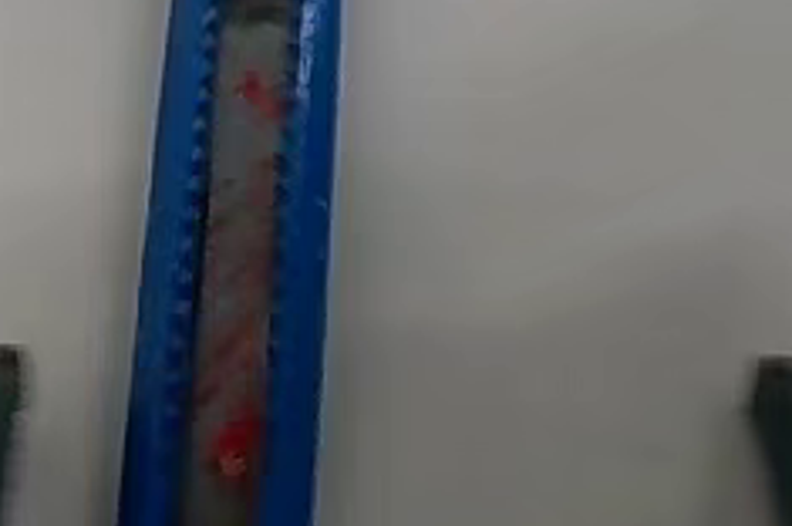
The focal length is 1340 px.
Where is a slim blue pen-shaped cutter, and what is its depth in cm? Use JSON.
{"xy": [237, 237], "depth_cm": 10.5}
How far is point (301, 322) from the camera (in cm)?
10.1
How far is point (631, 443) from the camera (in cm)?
10.2
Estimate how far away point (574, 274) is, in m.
0.11
